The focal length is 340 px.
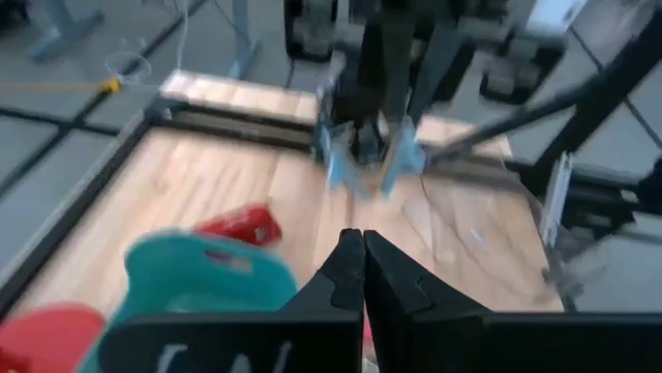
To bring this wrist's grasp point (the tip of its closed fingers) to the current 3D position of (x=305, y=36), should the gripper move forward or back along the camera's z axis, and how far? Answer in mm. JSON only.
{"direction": "forward", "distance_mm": 122}

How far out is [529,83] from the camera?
8.98 inches

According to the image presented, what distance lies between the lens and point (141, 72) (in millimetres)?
2171

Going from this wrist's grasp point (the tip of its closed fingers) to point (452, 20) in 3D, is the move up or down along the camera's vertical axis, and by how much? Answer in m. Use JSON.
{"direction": "up", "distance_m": 0.129}

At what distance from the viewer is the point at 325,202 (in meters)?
0.566

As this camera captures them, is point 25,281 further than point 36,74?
No

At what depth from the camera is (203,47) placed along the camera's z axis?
2438mm

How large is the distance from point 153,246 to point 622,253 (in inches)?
84.35

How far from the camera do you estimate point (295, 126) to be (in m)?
0.660

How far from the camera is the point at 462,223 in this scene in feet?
1.888

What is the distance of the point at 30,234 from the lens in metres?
1.360

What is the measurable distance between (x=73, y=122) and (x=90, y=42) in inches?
34.80

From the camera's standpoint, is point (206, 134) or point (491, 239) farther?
point (206, 134)

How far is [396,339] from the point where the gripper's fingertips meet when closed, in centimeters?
4.3

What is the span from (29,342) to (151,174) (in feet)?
0.898

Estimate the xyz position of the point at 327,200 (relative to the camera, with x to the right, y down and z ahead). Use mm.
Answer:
(-11, 18, 570)

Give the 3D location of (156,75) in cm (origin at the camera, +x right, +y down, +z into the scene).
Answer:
(-115.9, -75.0, 217.4)

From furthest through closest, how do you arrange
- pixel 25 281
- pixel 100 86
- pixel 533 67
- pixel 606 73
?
1. pixel 100 86
2. pixel 606 73
3. pixel 25 281
4. pixel 533 67

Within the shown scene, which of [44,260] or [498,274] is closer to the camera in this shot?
[44,260]

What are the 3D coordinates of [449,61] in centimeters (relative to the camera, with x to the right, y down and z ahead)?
(7.0, -7.8, 20.2)

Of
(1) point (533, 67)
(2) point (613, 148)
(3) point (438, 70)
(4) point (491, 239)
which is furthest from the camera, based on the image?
(2) point (613, 148)

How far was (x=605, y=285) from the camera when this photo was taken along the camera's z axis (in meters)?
1.546

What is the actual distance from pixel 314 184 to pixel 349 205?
72mm

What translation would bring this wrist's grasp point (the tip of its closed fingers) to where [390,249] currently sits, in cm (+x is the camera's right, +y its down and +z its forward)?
(0.5, -0.3, -2.0)

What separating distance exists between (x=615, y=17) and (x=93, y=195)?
550.0 cm

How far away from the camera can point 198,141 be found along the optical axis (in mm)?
616

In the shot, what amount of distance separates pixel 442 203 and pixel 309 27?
1.462 ft
